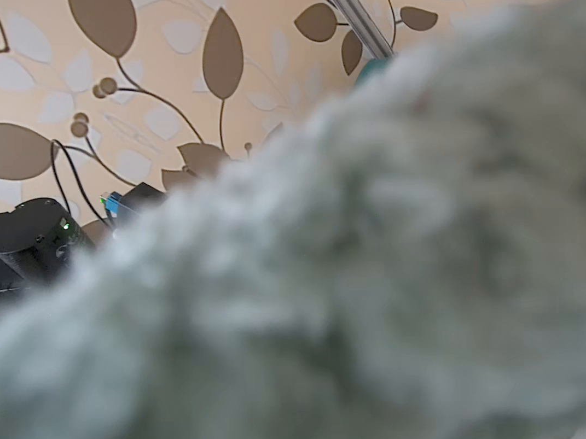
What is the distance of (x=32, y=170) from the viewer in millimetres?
753

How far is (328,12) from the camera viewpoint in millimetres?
831

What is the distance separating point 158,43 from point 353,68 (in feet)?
1.433

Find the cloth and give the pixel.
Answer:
(356, 308)

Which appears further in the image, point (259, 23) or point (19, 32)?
point (259, 23)

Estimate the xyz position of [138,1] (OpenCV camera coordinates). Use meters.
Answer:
(-0.281, -0.372, 0.711)

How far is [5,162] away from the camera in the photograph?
733mm

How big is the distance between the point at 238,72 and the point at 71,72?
12.25 inches

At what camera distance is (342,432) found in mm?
70

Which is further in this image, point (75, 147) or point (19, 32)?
point (75, 147)

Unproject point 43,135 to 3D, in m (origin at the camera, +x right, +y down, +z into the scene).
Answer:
(-0.471, -0.146, 0.737)

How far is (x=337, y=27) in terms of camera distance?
0.850 metres

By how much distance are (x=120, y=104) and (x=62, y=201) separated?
22.4cm

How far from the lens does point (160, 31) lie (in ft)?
2.426

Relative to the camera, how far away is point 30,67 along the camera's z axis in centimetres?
69.2

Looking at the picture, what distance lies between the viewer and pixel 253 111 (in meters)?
0.859

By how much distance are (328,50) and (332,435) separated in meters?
0.894
